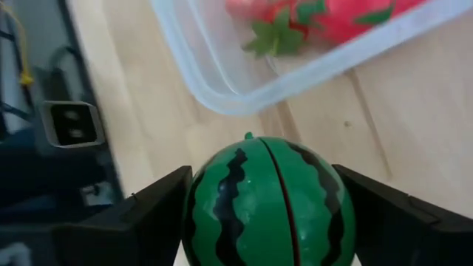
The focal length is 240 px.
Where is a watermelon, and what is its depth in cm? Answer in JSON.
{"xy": [270, 215], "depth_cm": 6.3}
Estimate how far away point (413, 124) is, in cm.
14.3
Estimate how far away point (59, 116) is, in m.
0.210
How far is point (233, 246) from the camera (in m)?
0.063
